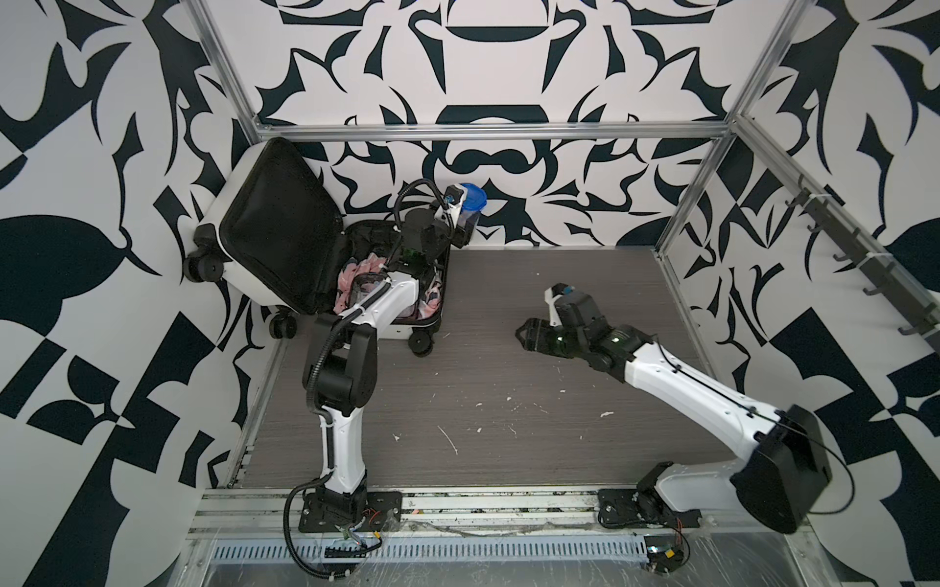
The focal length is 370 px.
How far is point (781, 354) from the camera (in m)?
0.798
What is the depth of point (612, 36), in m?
0.812
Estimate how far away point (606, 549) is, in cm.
71.5
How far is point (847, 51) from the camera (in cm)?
68.4
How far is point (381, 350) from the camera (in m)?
0.997
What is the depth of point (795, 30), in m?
0.774
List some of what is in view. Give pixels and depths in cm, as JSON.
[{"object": "small green circuit board", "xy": [664, 553], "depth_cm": 71.3}, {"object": "aluminium frame rail", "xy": [707, 129], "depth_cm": 97.0}]
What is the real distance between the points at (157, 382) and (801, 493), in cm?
98.4
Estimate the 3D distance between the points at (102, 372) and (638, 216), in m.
1.333
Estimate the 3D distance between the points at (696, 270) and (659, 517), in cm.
72.2
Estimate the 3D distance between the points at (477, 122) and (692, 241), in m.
0.747
